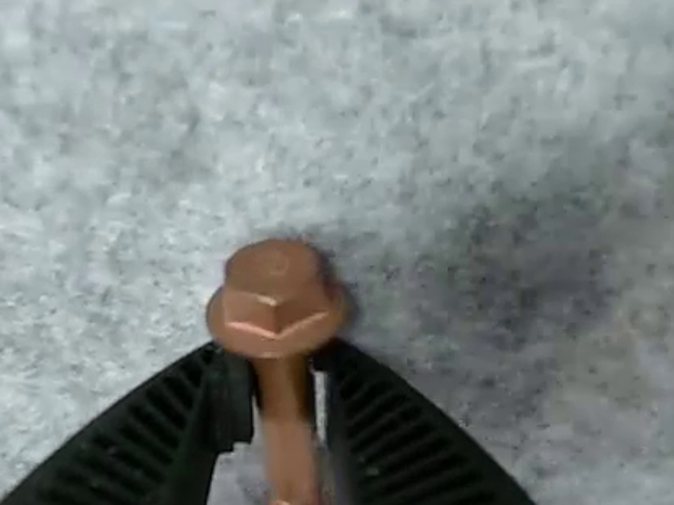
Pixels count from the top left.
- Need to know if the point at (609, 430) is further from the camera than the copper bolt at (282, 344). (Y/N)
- Y
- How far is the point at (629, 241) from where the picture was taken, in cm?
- 12 centimetres
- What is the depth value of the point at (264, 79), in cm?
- 10 centimetres
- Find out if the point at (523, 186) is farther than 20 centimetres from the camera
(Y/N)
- N
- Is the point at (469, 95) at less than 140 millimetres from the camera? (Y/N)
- Y
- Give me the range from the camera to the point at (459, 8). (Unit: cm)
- 10 centimetres
